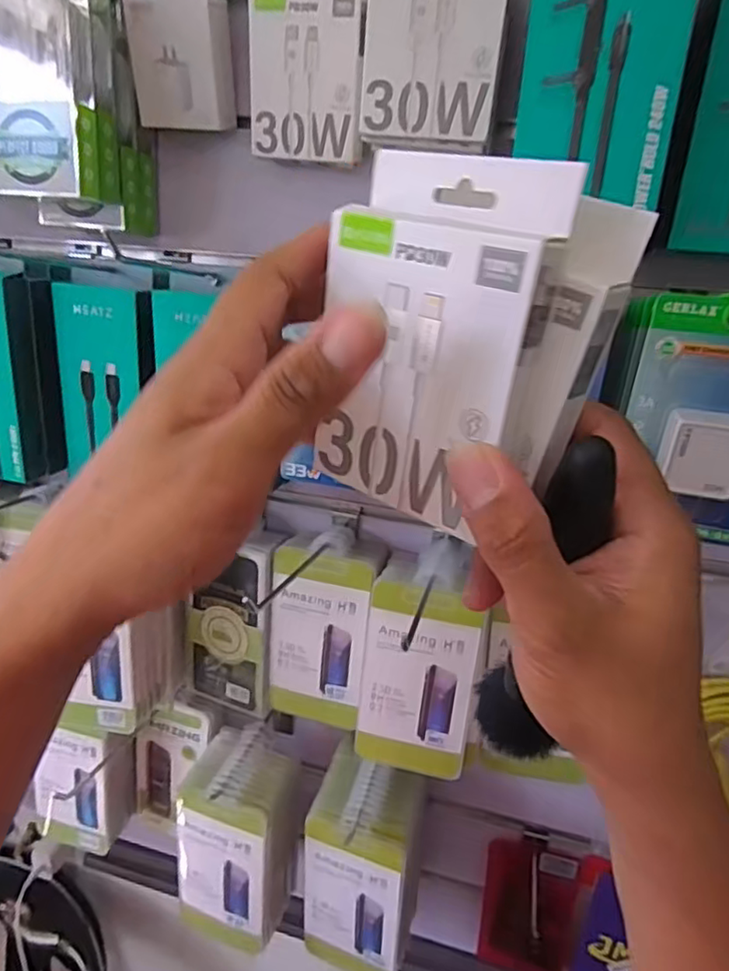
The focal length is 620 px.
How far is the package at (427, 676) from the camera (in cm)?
49.9
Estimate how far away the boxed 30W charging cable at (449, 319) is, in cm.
21.8
